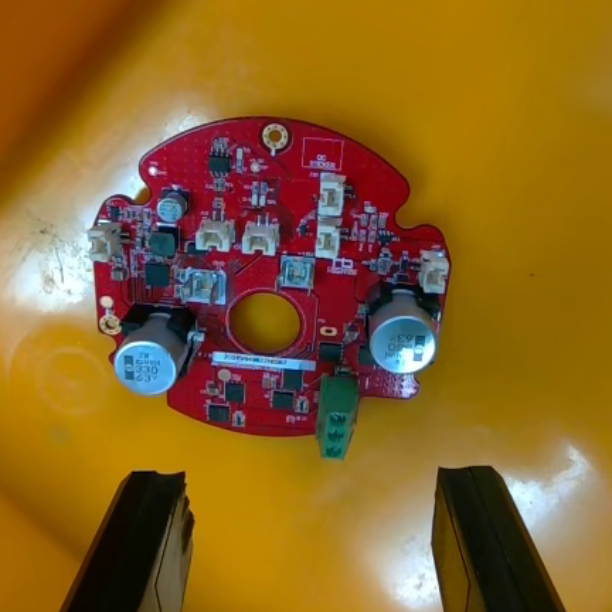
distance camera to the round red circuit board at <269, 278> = 143 millimeters.
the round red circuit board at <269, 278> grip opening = 89 millimeters.
